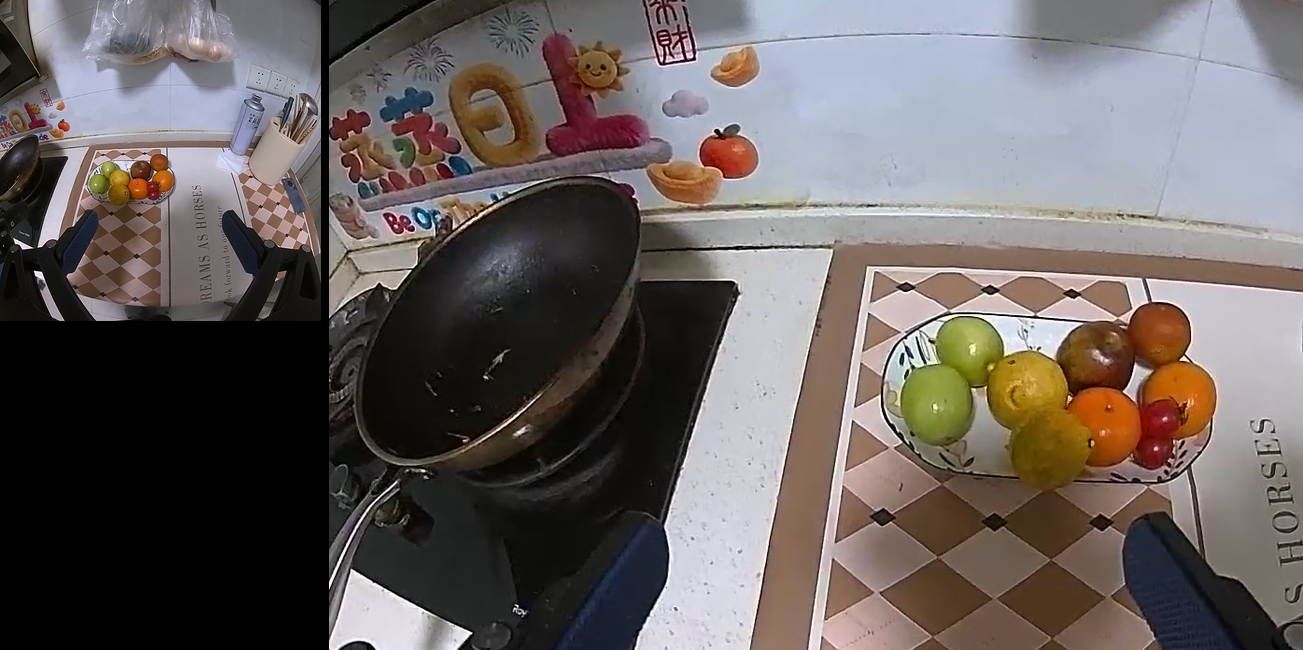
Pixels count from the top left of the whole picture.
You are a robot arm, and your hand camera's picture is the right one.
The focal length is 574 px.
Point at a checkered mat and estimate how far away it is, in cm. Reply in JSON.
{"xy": [982, 632], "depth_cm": 35.5}
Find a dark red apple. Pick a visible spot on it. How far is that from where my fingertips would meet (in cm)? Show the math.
Where the fingertips would meet: at (889, 497), depth: about 13.1 cm
Dark red apple: at (1095, 356), depth: about 42.5 cm
Ahead = object depth - fingertip depth = 42.5 - 13.1 = 29.4 cm
Right of the fingertips: about 15.9 cm
Down from the fingertips: about -2.9 cm
Distance = sqrt(ahead^2 + right^2 + down^2) = sqrt(29.4^2 + 15.9^2 + (-2.9)^2) = 33.5 cm
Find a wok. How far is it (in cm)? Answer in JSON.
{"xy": [502, 324], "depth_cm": 47.2}
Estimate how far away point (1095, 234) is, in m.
0.566
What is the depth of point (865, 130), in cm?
50.9
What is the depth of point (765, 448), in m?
0.458
